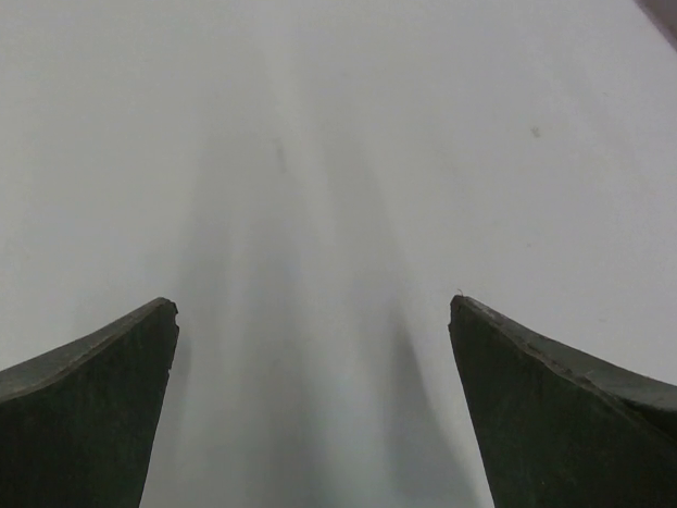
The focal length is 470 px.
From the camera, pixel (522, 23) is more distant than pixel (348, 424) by 5.0 inches.
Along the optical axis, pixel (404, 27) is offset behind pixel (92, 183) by 2.5 inches.
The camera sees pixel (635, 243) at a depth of 9.0 inches.
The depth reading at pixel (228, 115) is 10.7 inches.
